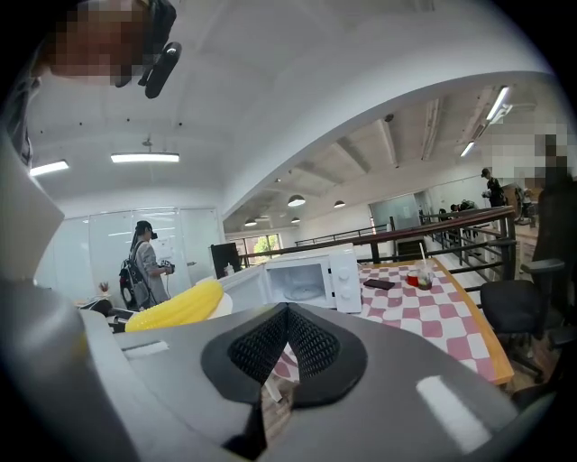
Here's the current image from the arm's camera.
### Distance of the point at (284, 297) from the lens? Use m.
0.667 m, roughly.

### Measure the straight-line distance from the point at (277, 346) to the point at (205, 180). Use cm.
Somewhere around 383.5 cm.

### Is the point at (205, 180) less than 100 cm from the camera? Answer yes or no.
no

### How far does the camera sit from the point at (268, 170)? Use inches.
It's roughly 75.6 in from the lens.

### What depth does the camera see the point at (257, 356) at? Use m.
It's about 0.066 m away.

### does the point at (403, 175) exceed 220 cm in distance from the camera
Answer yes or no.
yes

